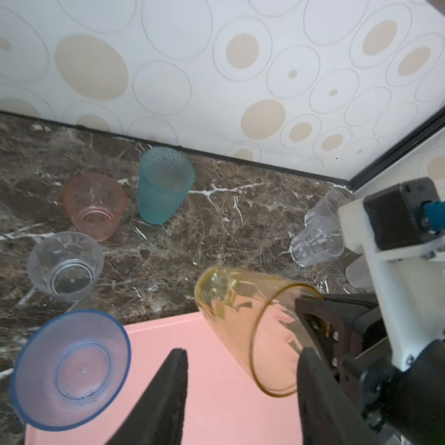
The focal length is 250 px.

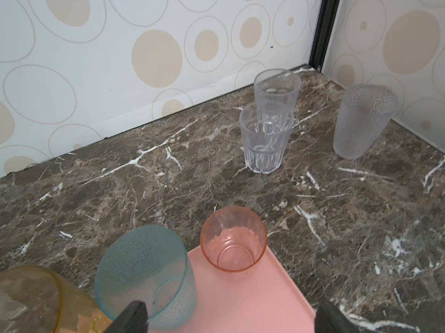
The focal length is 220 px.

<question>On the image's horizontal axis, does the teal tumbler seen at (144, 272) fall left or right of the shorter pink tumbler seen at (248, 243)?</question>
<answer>Left</answer>
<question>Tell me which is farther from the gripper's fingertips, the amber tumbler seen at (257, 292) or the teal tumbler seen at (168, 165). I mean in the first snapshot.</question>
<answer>The teal tumbler</answer>
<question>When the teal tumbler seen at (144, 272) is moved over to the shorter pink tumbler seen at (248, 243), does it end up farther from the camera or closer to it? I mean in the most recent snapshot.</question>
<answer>Farther</answer>
